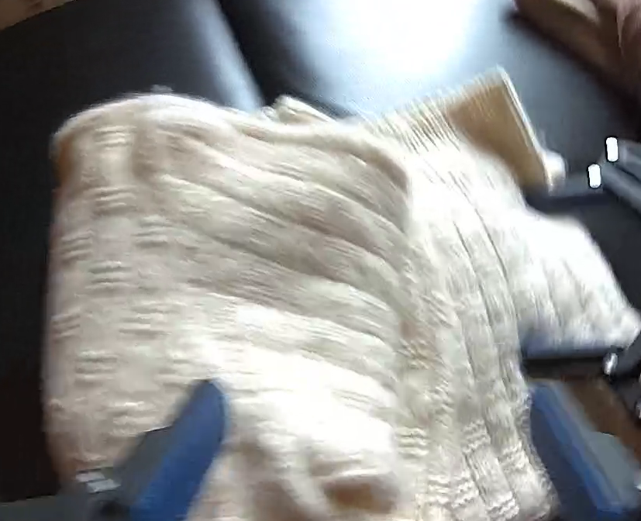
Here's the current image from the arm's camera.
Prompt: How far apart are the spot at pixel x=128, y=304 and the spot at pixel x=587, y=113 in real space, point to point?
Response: The actual distance between the spot at pixel x=128, y=304 and the spot at pixel x=587, y=113 is close to 15.2 inches.

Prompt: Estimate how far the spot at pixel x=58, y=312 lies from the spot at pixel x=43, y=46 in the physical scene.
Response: The spot at pixel x=58, y=312 lies at a distance from the spot at pixel x=43, y=46 of about 12.3 inches.

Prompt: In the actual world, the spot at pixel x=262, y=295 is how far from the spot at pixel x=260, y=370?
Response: Between the spot at pixel x=262, y=295 and the spot at pixel x=260, y=370, the distance is 1.2 inches.

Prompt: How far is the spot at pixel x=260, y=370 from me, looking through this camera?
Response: The camera depth at the spot at pixel x=260, y=370 is 5.9 inches.

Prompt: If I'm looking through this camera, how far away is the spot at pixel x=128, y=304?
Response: The distance between the lens and the spot at pixel x=128, y=304 is 6.5 inches.

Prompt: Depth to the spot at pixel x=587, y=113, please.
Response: The distance from the camera to the spot at pixel x=587, y=113 is 14.0 inches.

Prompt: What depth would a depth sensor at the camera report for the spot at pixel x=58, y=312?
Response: Seen from the camera, the spot at pixel x=58, y=312 lies at a depth of 6.7 inches.

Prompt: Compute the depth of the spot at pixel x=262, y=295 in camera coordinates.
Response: From the viewpoint of this photo, the spot at pixel x=262, y=295 is 6.8 inches away.

